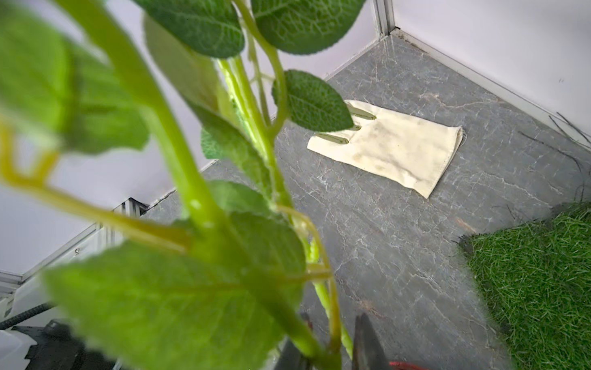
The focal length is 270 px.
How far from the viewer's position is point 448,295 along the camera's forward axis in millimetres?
323

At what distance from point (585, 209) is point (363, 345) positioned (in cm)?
38.1

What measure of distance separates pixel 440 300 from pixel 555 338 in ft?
0.37

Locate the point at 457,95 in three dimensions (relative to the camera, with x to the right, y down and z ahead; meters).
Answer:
(0.286, -0.146, 0.444)

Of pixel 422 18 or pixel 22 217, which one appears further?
pixel 22 217

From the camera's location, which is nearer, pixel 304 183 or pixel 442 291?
pixel 442 291

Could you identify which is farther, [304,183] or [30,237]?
[30,237]

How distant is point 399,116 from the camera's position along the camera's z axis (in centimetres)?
47.1

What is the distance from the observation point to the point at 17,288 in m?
0.70

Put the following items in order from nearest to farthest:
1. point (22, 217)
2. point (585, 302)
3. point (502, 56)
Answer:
point (585, 302) → point (502, 56) → point (22, 217)

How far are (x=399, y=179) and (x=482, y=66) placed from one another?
0.27m

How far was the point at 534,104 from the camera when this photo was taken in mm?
393

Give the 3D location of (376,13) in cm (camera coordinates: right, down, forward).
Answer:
(18.3, -35.6, 58.1)

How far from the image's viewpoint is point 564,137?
341 mm

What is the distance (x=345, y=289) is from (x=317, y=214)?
0.12 metres

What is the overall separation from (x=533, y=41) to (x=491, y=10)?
0.262 feet

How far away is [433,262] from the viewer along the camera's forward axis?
34.6 centimetres

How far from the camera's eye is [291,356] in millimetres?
75

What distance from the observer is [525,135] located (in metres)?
0.36

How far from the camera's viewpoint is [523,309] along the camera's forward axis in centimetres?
27.7

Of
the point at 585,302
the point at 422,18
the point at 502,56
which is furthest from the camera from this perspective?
the point at 422,18

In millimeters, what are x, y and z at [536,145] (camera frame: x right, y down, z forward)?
(348, -53, 352)
